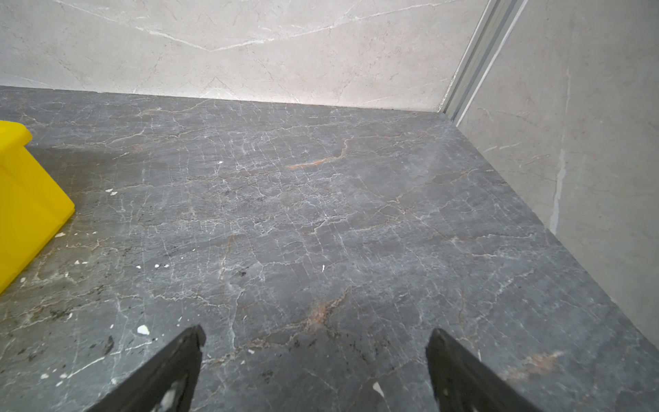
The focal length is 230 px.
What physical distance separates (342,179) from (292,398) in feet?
0.662

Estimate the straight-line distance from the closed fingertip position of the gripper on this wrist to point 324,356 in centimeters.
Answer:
7.7

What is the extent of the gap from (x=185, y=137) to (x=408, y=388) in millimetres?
340

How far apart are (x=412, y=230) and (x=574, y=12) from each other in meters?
0.324

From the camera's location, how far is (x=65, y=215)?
199 mm

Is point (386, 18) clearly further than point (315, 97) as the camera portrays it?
No

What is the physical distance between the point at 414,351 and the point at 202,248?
0.183 metres

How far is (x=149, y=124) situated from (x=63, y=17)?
7.35 inches

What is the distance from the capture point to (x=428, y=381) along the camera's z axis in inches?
6.01

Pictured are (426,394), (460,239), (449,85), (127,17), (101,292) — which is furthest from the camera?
(449,85)

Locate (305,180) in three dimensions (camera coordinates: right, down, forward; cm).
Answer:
(-1.3, -2.7, 27.0)

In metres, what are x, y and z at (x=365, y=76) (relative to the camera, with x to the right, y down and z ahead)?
(0.083, -0.207, 0.393)

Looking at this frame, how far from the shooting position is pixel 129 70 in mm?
366

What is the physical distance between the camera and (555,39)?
0.295 metres

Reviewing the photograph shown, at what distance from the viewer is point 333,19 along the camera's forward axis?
1.115 feet

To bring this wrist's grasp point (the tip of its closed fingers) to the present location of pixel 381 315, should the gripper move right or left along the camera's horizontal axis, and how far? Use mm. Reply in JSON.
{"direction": "right", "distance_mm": 50}

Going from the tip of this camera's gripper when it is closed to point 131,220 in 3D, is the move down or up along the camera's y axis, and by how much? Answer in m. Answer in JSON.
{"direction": "up", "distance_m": 0.038}

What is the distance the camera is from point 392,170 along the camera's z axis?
0.983 feet

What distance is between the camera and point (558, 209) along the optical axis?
29.5cm

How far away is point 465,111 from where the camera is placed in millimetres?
417

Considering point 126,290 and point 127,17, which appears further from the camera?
point 127,17

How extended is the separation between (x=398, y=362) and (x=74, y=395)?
19.7cm

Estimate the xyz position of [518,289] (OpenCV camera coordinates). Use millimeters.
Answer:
(179, 70, 204)

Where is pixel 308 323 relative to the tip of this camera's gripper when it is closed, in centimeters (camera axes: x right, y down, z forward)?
(-0.6, 3.0, 7.5)

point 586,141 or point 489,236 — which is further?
point 586,141

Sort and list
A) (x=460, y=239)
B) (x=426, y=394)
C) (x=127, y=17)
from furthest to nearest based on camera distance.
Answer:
(x=127, y=17), (x=460, y=239), (x=426, y=394)

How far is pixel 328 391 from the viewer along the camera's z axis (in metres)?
0.144
